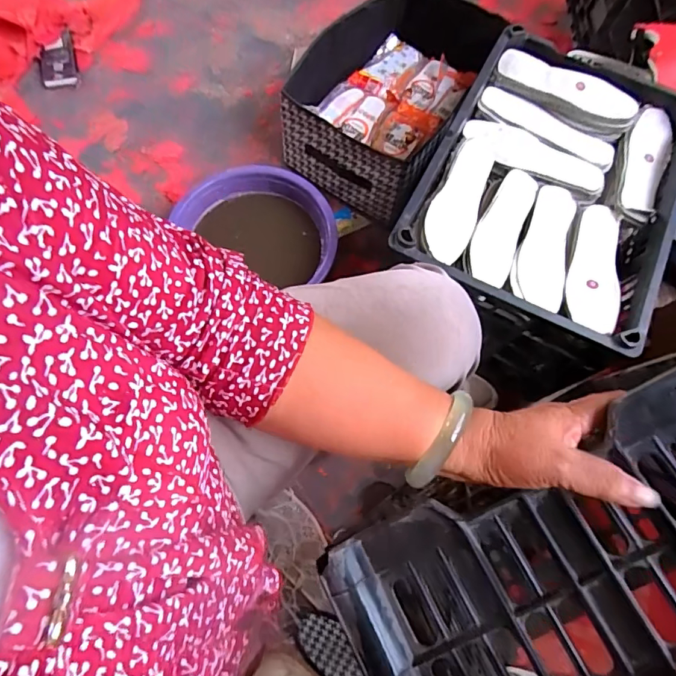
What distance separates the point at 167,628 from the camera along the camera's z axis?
226 mm

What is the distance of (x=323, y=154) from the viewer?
87.8cm

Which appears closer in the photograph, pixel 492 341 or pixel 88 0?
pixel 492 341

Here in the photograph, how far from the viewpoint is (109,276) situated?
23.2cm

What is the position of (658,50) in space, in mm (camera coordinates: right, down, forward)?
(614, -551, 869)

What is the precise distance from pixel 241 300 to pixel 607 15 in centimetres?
112.8

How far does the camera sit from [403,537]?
1.100 ft

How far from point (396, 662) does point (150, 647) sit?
0.17 metres

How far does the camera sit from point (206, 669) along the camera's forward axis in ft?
0.94

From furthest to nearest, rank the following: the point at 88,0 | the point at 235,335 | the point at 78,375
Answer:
1. the point at 88,0
2. the point at 235,335
3. the point at 78,375

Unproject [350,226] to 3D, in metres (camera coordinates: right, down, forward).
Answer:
(0.027, -0.228, 0.935)

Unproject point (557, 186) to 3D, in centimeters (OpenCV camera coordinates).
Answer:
(34.4, -23.9, 72.0)

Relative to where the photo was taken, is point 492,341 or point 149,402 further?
point 492,341

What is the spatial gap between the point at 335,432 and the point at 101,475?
0.507 feet

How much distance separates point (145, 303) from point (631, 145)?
0.81 m

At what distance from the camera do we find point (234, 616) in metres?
0.29

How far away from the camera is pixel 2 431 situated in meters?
0.17

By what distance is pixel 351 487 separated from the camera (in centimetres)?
77.2

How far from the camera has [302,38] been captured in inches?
45.13

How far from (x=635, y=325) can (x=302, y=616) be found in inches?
24.46

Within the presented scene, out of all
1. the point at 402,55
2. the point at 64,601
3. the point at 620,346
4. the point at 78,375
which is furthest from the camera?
the point at 402,55

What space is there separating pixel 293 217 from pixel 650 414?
0.71 m

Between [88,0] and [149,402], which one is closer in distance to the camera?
[149,402]
